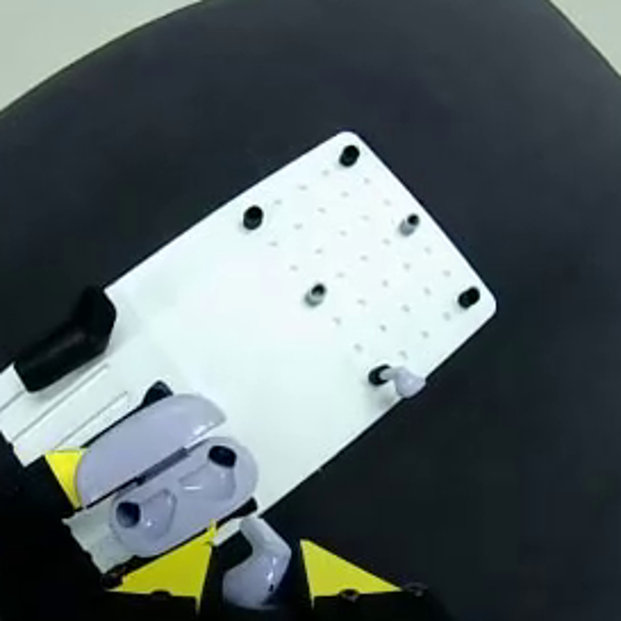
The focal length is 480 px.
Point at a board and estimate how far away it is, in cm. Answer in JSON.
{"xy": [301, 290], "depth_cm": 28.1}
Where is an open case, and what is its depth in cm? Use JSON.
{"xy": [158, 483], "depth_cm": 13.5}
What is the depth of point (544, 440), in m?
0.291
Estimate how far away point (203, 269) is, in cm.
27.7
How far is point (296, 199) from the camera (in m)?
0.289
